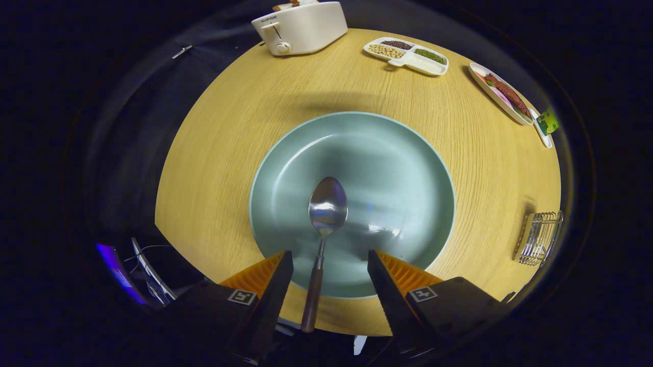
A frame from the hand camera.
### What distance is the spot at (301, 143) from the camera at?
0.177 m

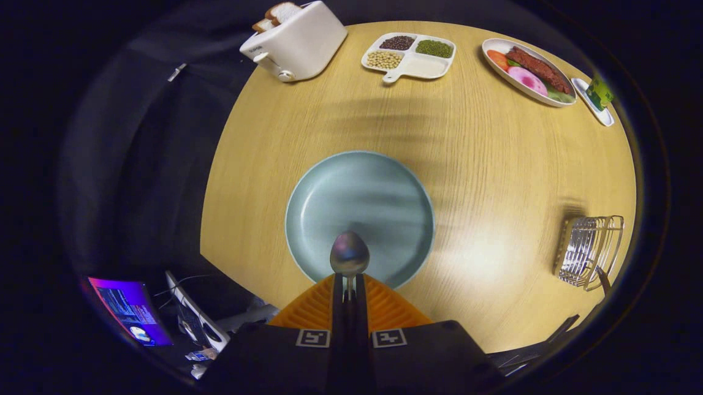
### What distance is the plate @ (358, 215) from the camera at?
0.272 m

